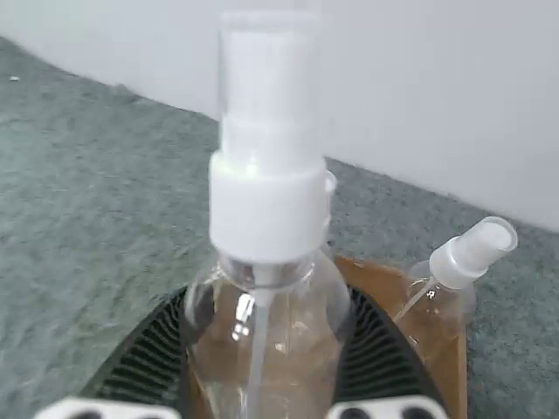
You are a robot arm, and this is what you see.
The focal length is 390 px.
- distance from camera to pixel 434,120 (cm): 36.0
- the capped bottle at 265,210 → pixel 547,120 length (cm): 32.9
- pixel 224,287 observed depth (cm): 9.5
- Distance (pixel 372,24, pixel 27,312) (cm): 34.6
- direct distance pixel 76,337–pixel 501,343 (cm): 30.3
